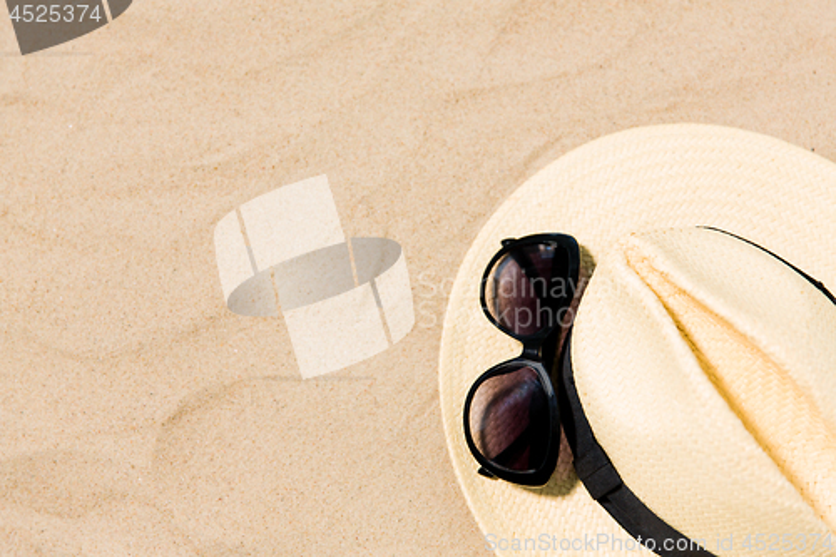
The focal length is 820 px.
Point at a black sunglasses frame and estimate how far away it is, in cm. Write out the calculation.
Pixel: (527, 358)
Edge pixels: (514, 482), (540, 235)
Size in pixels = sqrt((540 - 514)^2 + (482 - 235)^2) = 248 px
Real size: about 14.1 cm
Depth = focal length * real size / size in pixels = 820 * 14.1 / 248 = 46.6 cm
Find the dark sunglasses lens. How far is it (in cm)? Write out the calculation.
Pixel: (512, 420)
Edge pixels: (509, 368), (517, 470)
Size in pixels = sqrt((517 - 509)^2 + (470 - 368)^2) = 102 px
Real size: about 5.8 cm
Depth = focal length * real size / size in pixels = 820 * 5.8 / 102 = 46.6 cm
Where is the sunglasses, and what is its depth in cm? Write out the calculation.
Pixel: (522, 378)
Edge pixels: (509, 479), (539, 235)
Size in pixels = sqrt((539 - 509)^2 + (479 - 235)^2) = 246 px
Real size: about 14.2 cm
Depth = focal length * real size / size in pixels = 820 * 14.2 / 246 = 47.3 cm
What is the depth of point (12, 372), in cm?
64.2
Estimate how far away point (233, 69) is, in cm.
64.9
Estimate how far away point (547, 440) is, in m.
0.45
